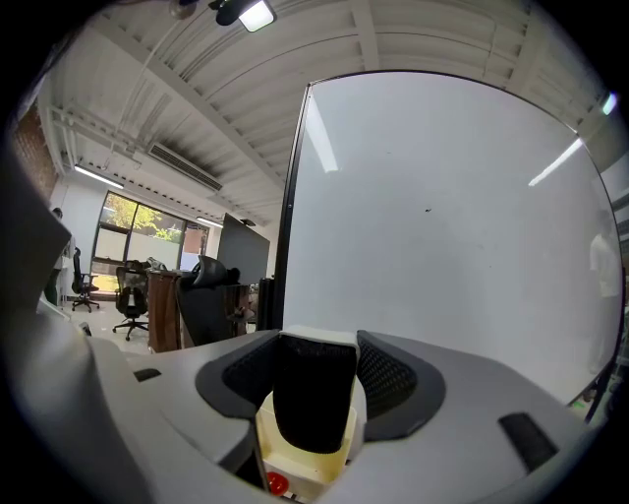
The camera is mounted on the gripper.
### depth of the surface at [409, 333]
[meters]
Approximately 0.142 meters.

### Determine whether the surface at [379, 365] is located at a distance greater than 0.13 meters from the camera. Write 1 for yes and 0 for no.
0

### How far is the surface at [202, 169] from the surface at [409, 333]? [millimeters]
Approximately 4375 millimeters.

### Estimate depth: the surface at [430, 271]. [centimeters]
Approximately 14.6 centimeters.

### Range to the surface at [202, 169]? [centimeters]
Approximately 279.7 centimeters.

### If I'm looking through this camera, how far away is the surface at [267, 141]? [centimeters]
Approximately 242.9 centimeters.

